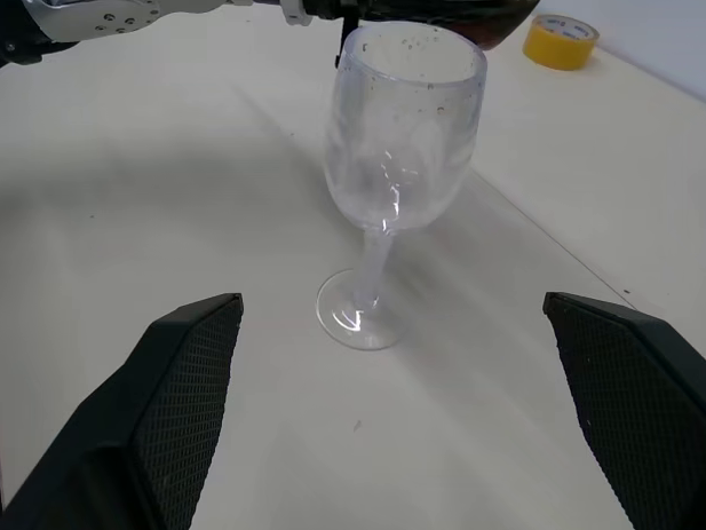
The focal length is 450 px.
camera distance pixel (x=80, y=8) minus pixel (x=601, y=343): 19 cm
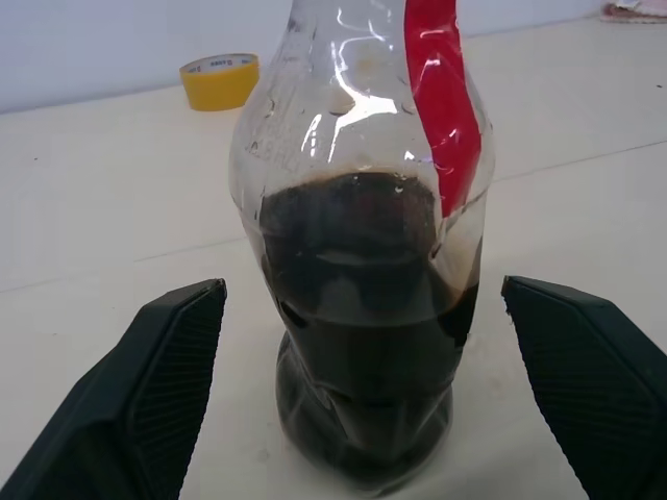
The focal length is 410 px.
camera distance pixel (x=415, y=457) minus pixel (x=563, y=427): 5 cm
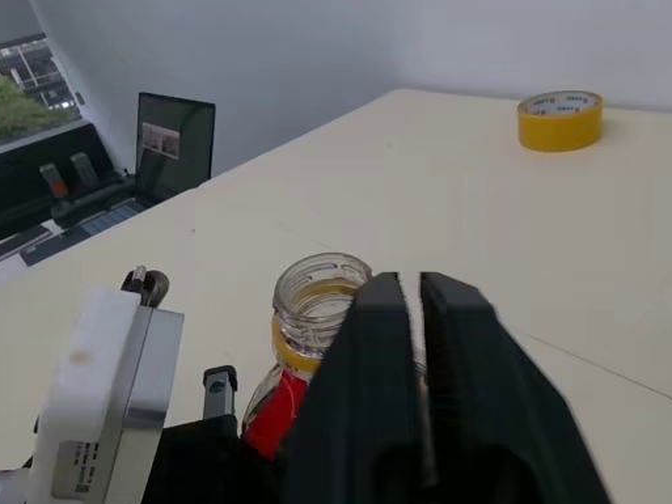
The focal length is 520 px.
camera distance pixel (x=96, y=321) minus pixel (x=427, y=289): 3 cm
